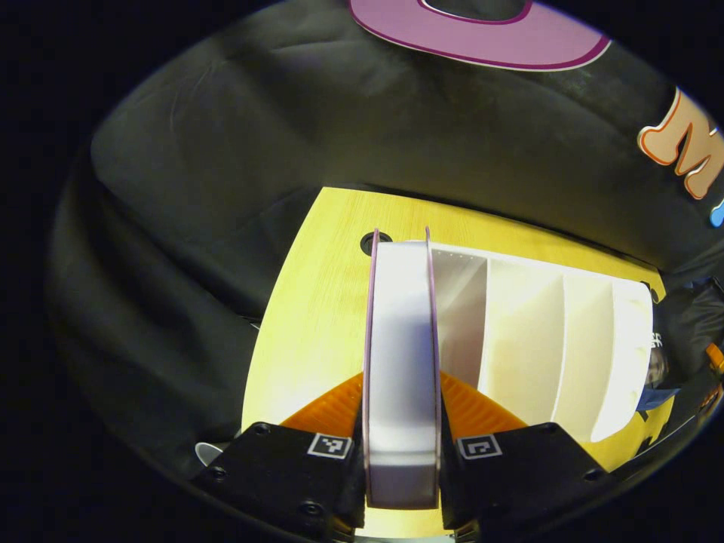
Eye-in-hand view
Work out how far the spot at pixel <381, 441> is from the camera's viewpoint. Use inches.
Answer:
3.1
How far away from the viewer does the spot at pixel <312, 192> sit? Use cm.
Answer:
36.5
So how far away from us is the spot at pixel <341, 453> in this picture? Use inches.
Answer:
2.2
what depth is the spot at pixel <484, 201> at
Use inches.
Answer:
12.2
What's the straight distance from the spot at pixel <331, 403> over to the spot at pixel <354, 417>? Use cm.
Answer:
1.6
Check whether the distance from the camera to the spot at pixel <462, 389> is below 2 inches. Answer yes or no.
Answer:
no
